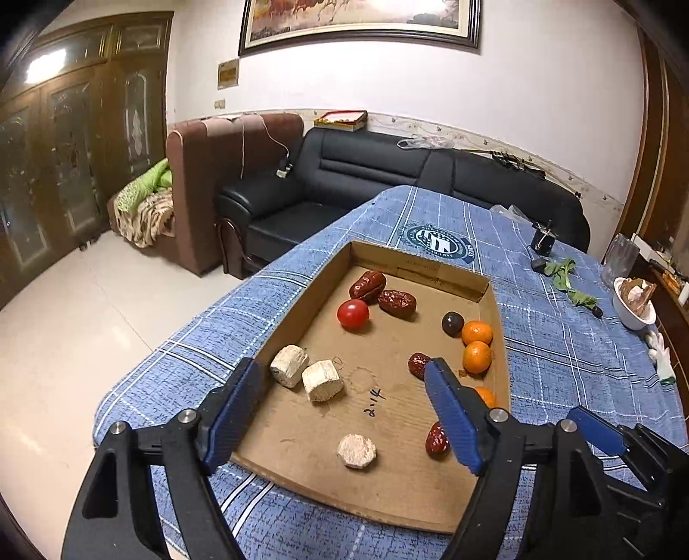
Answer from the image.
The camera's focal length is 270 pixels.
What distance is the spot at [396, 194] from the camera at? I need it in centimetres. 64.7 centimetres.
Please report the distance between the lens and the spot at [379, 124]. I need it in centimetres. Somewhere near 149.1 centimetres.
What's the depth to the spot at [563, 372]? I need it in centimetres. Depth: 24.3 centimetres.
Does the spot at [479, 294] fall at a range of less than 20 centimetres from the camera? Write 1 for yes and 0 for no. 0
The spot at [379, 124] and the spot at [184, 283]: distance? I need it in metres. ~1.638 metres
